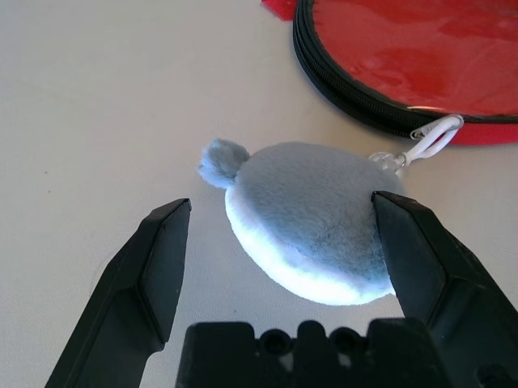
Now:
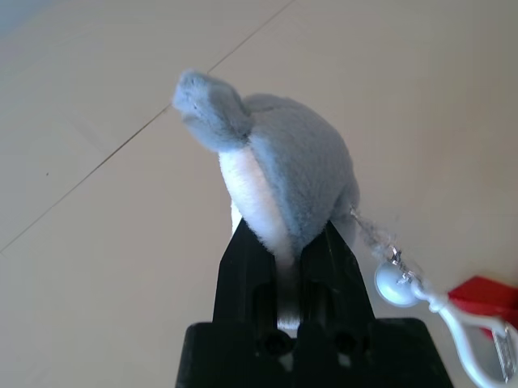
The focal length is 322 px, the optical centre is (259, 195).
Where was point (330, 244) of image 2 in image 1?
on the gripper
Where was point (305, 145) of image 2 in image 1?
moved
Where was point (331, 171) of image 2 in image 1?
moved
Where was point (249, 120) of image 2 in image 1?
moved
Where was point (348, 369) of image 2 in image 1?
on the gripper
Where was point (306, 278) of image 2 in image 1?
on the gripper
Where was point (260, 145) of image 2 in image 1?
moved
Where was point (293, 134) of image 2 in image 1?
moved
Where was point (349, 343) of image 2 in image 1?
on the gripper
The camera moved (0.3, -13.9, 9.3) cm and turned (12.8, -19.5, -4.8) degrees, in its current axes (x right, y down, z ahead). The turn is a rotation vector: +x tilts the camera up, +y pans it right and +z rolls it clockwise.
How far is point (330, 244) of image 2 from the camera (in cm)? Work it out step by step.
Same point in image 1: it moves with the camera, so can't triangulate
Depth ≈ 9.2 cm
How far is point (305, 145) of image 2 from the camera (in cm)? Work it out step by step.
Same point in image 1: it moved, so can't triangulate
Depth ≈ 9.5 cm
